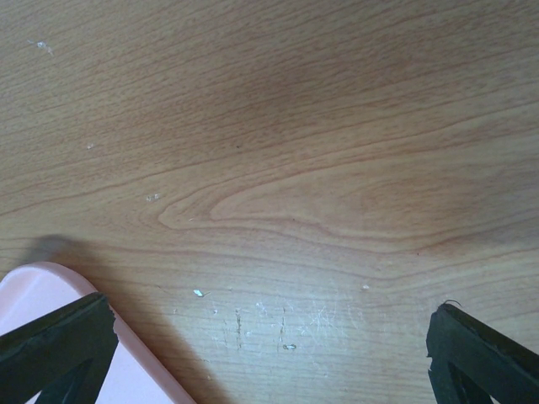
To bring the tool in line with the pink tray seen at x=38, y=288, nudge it left.
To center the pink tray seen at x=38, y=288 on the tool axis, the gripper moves 5 in left and 2 in down.
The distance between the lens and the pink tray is 7 in.
